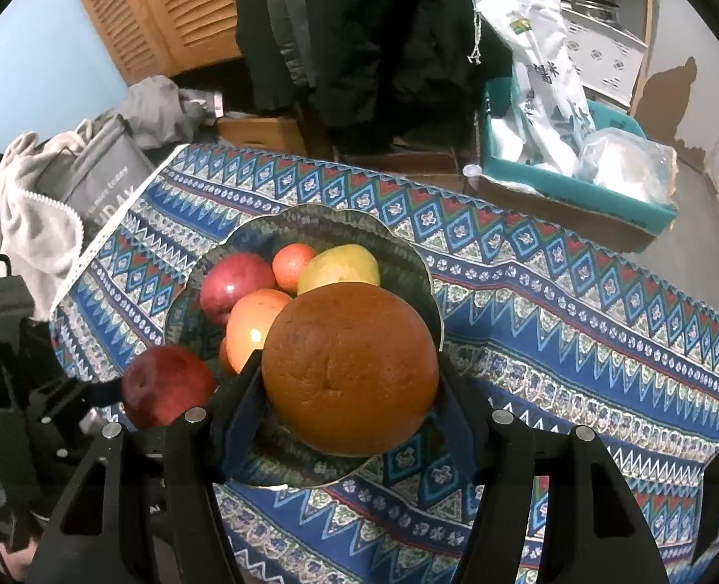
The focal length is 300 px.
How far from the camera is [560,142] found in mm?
347

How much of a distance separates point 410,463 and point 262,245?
0.244 meters

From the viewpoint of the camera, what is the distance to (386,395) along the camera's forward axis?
0.088 meters

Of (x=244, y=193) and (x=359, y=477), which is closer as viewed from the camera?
(x=359, y=477)

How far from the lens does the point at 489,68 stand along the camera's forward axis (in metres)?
0.378

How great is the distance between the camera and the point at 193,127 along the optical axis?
657mm

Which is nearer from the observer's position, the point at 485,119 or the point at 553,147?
the point at 553,147

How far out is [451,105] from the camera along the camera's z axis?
456mm

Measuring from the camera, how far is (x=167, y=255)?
344 millimetres

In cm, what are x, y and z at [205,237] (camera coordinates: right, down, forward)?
(-19.6, -6.8, 34.4)

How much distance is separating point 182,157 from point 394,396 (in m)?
0.522

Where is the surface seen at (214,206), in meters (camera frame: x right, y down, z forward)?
(-0.196, -0.115, 0.364)

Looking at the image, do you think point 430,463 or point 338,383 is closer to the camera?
point 338,383

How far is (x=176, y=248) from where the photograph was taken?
346 millimetres

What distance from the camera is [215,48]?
502 mm

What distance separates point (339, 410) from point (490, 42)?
525mm

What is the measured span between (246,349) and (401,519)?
157 mm
